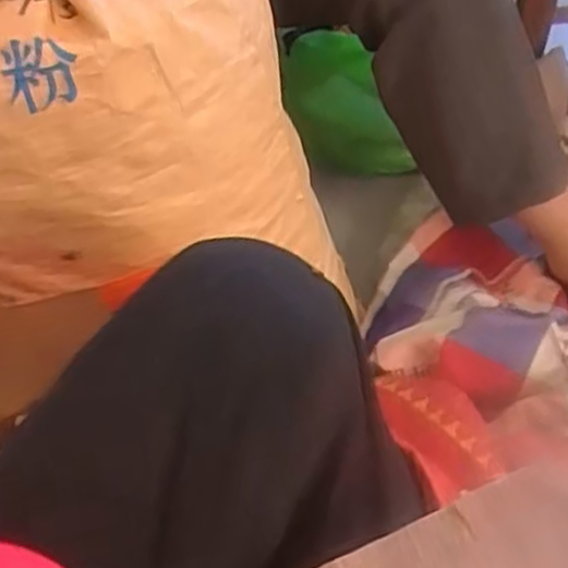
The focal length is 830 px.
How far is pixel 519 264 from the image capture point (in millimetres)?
877

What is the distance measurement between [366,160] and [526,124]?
1.103 feet

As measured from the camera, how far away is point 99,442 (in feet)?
1.19

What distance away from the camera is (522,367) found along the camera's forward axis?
72.0 cm

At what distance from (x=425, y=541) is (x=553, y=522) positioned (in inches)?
2.57

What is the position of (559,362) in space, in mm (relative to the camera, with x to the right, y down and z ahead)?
(230, 62, 718)

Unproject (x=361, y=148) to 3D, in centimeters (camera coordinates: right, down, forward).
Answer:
(9.3, -16.3, 98.6)

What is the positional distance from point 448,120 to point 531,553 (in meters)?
0.37

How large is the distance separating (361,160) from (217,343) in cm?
68.0

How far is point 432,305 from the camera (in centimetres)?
83.5

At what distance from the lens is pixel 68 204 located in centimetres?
54.5

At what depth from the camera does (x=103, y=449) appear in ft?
1.19

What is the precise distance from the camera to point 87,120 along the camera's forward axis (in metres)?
0.51

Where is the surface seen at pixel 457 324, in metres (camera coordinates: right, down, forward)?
(0.156, 0.033, 0.771)

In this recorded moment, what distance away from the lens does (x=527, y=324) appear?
2.469 ft

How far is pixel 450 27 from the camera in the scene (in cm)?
62.5

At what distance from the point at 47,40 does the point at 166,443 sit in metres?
0.26
